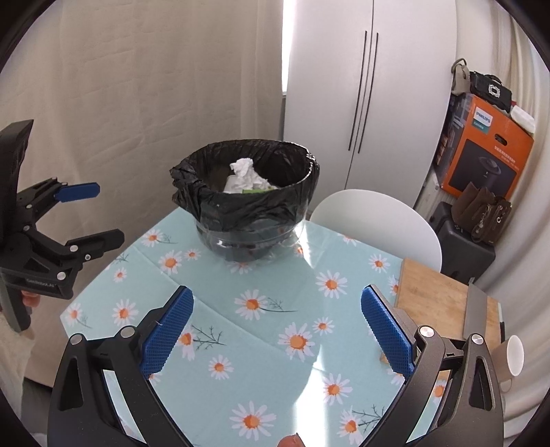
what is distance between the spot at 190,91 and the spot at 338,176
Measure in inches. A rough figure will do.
42 inches
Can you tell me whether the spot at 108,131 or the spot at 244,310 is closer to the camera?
the spot at 244,310
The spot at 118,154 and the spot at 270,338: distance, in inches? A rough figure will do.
25 inches
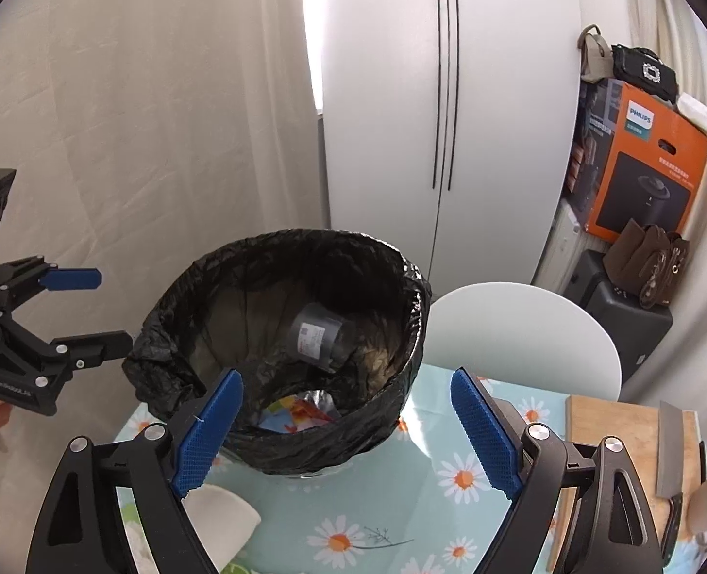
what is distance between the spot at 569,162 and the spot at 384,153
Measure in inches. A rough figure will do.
30 inches
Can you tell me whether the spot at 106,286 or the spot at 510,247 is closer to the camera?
the spot at 106,286
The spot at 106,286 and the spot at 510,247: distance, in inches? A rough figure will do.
55 inches
